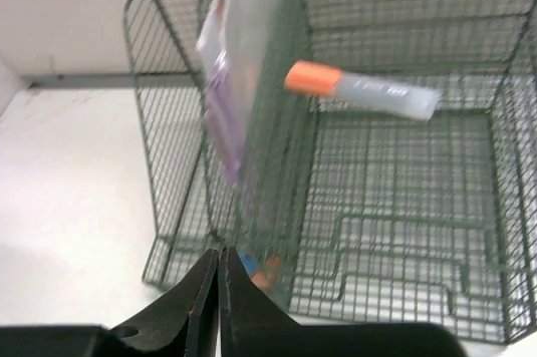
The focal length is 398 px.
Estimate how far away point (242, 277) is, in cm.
11.0
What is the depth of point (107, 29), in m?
0.68
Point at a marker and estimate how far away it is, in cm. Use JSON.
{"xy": [364, 89], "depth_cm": 29.3}
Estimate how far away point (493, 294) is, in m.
0.42
